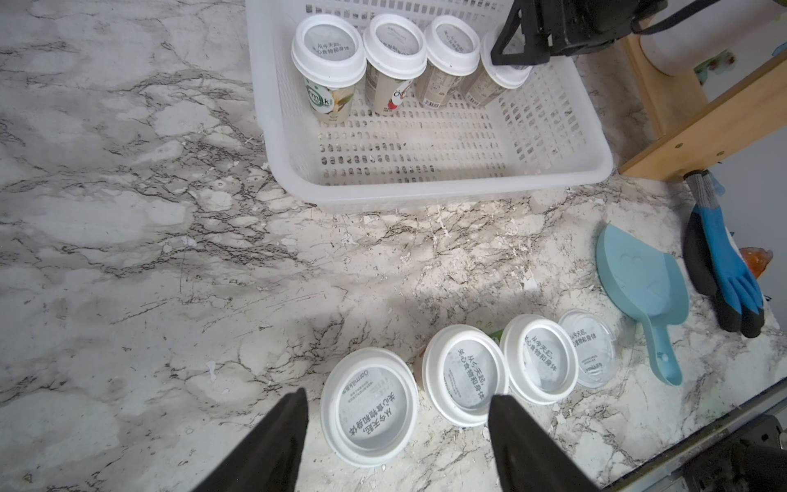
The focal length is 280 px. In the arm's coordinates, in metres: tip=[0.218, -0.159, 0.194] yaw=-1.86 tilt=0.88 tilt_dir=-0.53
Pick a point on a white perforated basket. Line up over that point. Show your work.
White perforated basket: at (426, 190)
Spot straight below the gripper: (354, 387)
Offset right in the image ≈ 0.046 m
Offset up in the image ≈ 0.135 m
Image right, in the arm's axes = (cos(yaw), sin(yaw)) = (cos(-1.86), sin(-1.86)) = (-0.285, -0.958)
Image up, in the arm's axes = (-sin(yaw), cos(yaw)) = (0.958, -0.285)
Move = offset right × image right + offset up × image up = 0.046 × (-0.285, -0.958) + 0.135 × (0.958, -0.285) = (0.116, -0.083) m
Goal = tip + move = (0.218, -0.159) + (0.116, -0.083) = (0.334, -0.242) m
Distance to move = √(0.116² + (-0.083)²) = 0.143 m
Lined up to begin with (within 0.02 m)? 0.143 ≥ 0.02, so no
